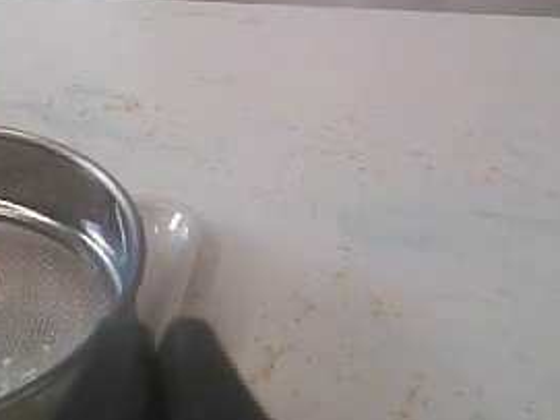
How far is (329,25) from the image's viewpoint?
706 millimetres

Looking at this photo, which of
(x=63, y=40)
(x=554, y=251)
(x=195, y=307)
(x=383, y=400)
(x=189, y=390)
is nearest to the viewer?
(x=189, y=390)

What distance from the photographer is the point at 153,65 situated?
65.3 centimetres

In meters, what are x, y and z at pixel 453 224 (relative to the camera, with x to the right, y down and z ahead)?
(0.081, 0.006, 0.500)

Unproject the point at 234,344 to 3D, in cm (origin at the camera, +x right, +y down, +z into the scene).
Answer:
(-1.9, 5.4, 42.0)

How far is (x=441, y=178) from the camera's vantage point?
1.754ft

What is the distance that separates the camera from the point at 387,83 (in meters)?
0.630

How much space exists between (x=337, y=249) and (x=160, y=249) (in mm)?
82

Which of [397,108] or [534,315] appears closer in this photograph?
[534,315]

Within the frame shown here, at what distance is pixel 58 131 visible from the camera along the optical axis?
57.3cm

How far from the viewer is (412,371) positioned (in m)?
0.411

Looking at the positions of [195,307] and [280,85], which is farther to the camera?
[280,85]

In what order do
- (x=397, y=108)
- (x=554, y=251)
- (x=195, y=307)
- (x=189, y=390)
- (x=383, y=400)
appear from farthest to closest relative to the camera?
(x=397, y=108) → (x=554, y=251) → (x=195, y=307) → (x=383, y=400) → (x=189, y=390)

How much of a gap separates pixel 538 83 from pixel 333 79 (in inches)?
4.66

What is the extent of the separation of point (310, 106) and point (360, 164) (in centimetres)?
7.2

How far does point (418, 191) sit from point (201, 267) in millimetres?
125

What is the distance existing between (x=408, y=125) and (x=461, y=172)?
0.055 metres

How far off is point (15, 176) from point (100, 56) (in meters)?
0.221

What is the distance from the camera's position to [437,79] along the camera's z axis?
0.634 metres

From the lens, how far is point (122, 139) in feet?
1.858

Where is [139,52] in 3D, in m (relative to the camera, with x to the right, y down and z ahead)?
(-0.093, -0.105, 0.669)

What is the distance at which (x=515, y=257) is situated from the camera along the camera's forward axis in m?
0.479

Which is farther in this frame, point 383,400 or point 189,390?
point 383,400
